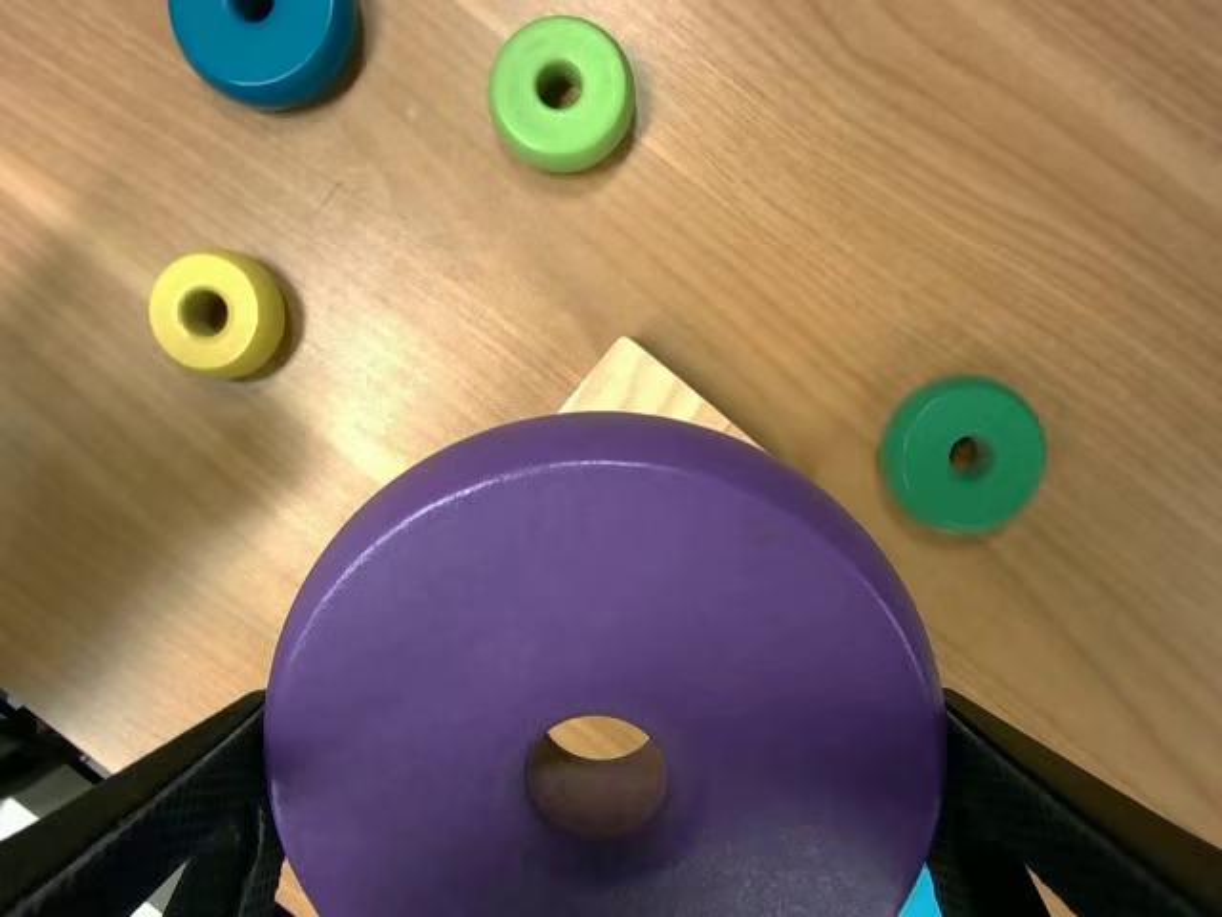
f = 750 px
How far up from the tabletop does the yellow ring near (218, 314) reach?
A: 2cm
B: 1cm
A
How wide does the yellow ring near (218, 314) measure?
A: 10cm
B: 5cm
B
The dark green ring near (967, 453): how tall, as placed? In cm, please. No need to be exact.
2cm
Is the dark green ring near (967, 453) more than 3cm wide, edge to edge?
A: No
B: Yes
B
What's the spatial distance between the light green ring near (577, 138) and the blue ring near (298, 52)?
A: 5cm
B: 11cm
B
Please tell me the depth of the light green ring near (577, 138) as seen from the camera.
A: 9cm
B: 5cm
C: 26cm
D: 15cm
C
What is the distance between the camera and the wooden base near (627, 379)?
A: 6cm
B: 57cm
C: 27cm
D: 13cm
C
